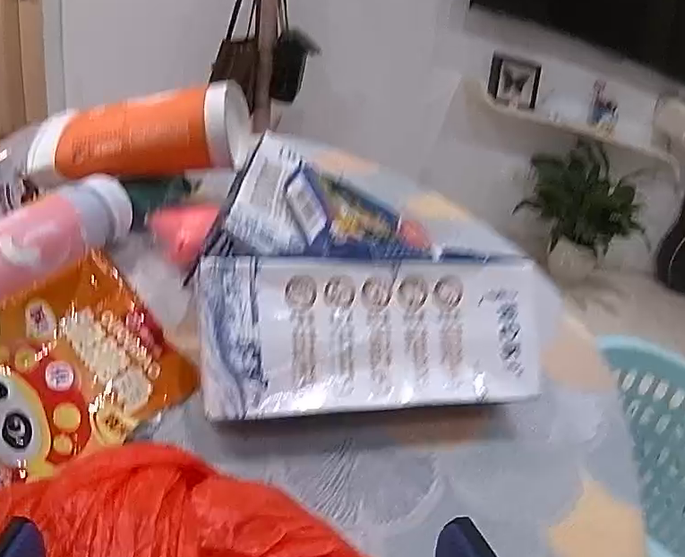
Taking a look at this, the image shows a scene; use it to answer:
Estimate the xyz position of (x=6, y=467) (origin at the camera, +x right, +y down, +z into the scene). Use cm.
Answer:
(-10.1, 5.5, 13.7)

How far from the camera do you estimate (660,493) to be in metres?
0.476

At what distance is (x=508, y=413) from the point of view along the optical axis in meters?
0.220

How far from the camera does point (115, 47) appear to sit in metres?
1.570

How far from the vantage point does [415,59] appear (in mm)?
1751

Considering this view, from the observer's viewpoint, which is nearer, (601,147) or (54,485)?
(54,485)

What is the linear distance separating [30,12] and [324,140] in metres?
2.216

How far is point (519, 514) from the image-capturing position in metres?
0.176

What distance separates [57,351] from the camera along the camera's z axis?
17.8 cm

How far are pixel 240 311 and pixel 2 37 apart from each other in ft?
11.201

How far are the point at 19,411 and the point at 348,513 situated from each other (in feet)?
0.376

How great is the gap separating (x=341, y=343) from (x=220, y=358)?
0.131 feet

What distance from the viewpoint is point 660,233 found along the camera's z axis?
2231 millimetres

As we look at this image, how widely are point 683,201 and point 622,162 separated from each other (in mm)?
446

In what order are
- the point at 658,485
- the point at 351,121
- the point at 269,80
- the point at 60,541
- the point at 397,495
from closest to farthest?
1. the point at 60,541
2. the point at 397,495
3. the point at 658,485
4. the point at 269,80
5. the point at 351,121

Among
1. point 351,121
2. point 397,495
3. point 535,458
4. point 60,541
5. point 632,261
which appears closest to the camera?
point 60,541

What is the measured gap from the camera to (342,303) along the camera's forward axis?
0.603 feet

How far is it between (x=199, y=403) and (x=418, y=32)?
177.3cm

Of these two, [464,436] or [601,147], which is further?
[601,147]

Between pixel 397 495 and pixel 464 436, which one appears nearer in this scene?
pixel 397 495

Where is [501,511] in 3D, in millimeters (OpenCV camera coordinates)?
(59, 78, 176)

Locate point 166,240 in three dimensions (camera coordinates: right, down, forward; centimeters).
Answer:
(-8.8, -2.1, 27.1)

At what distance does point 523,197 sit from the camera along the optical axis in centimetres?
205.2
